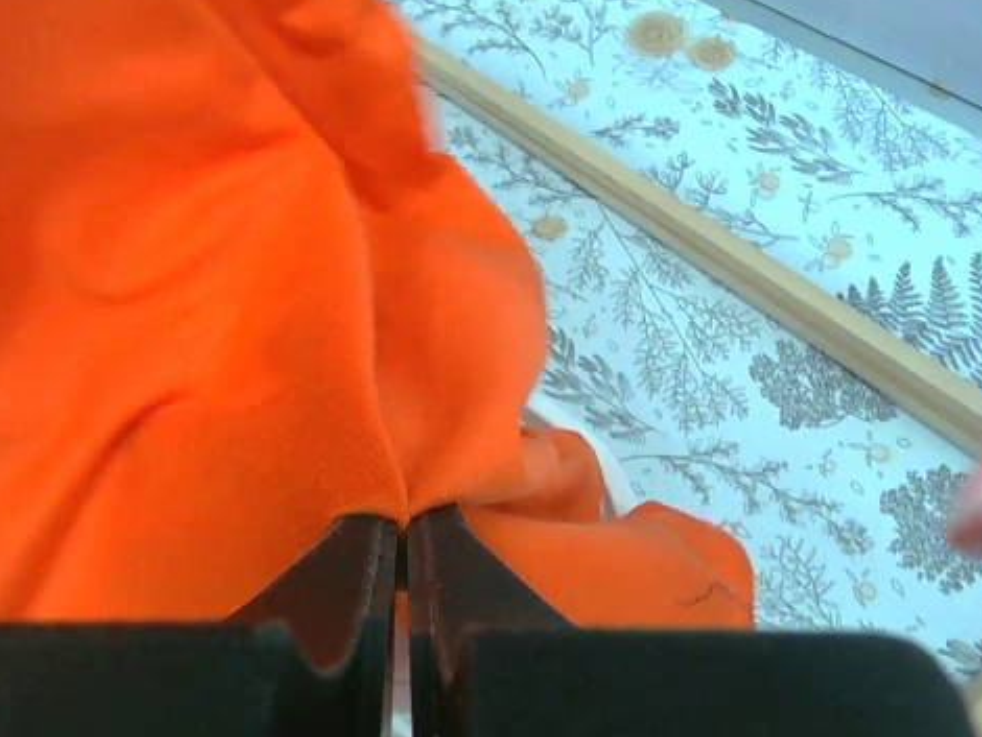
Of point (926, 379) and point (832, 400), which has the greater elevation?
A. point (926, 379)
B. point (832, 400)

A

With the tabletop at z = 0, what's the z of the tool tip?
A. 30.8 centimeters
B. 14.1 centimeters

A

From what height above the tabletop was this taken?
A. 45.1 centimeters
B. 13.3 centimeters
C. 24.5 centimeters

A

